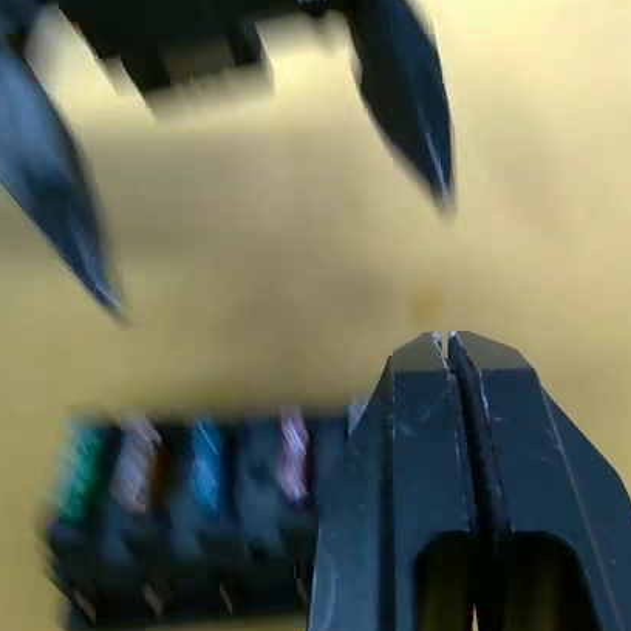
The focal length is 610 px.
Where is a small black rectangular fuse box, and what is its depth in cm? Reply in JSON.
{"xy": [192, 514], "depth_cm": 12.7}
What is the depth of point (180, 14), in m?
0.15
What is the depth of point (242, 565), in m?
0.13
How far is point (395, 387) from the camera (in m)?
0.07
